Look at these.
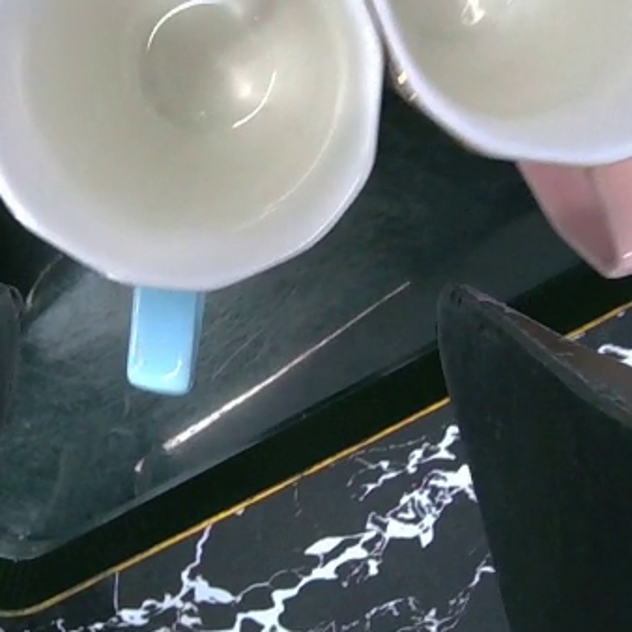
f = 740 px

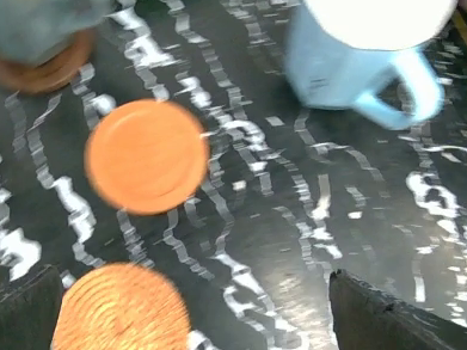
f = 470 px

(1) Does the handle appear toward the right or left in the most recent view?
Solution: Right
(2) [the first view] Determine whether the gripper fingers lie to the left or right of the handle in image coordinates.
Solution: Right
